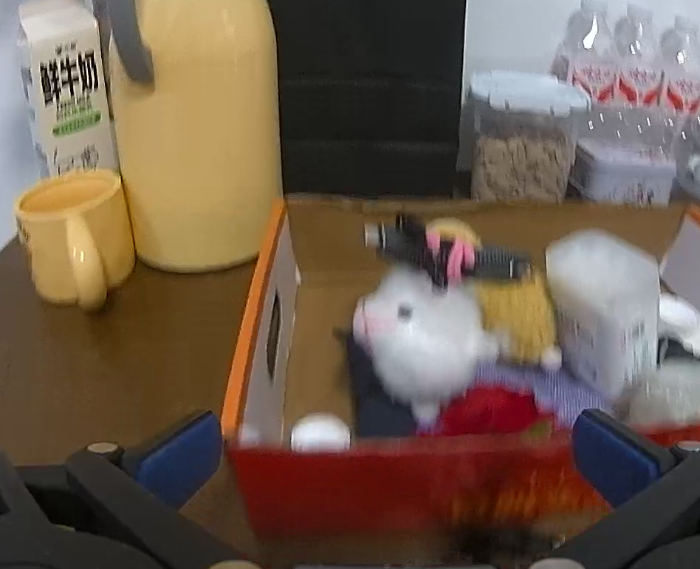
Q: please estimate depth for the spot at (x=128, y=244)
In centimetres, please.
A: 43.0 centimetres
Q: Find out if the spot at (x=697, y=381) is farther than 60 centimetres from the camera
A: Nope
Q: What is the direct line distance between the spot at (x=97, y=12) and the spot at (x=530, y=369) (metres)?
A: 0.485 metres
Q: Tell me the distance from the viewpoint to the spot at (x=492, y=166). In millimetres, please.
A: 521 millimetres
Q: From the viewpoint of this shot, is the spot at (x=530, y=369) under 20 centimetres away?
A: Nope
